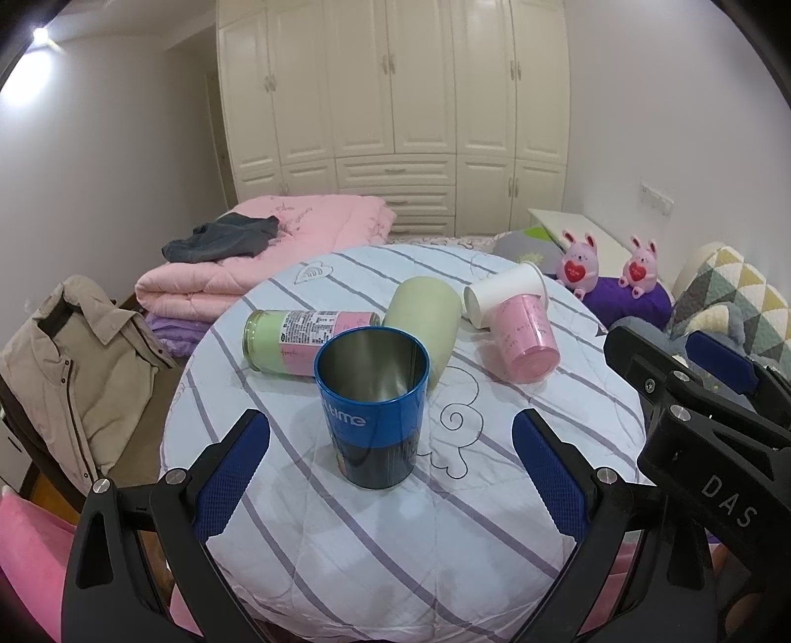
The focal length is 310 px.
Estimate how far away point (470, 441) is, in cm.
23.9
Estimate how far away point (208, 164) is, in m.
2.733
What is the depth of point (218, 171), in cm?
294.3
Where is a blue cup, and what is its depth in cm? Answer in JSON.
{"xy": [373, 411], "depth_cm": 15.2}
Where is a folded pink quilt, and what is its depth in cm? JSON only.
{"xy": [297, 238], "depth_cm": 109.0}
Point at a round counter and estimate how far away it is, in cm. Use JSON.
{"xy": [376, 534], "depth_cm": 17.9}
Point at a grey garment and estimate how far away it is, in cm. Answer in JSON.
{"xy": [223, 243], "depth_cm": 96.9}
